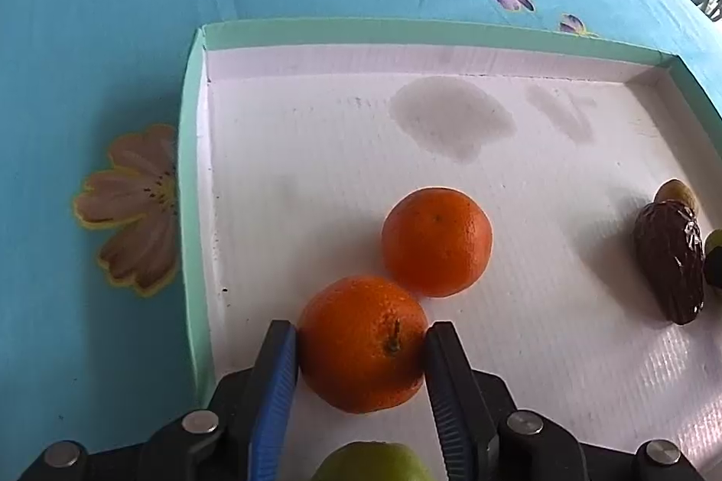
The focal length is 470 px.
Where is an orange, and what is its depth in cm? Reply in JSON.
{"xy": [361, 329], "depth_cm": 11.6}
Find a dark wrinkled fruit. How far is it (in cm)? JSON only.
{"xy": [667, 229], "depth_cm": 16.5}
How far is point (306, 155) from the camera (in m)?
0.183
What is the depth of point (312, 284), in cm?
15.6
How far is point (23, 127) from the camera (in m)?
0.167
